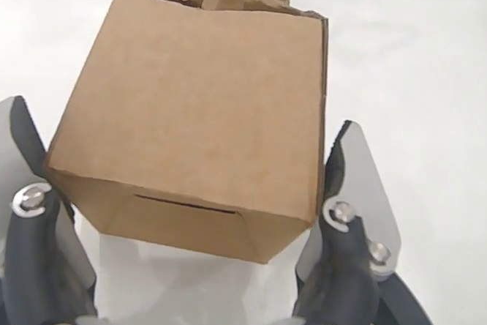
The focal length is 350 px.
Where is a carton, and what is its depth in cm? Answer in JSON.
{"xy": [194, 116], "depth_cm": 10.3}
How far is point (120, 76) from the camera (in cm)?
11.3
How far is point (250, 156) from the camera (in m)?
0.10
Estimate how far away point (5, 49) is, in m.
0.23
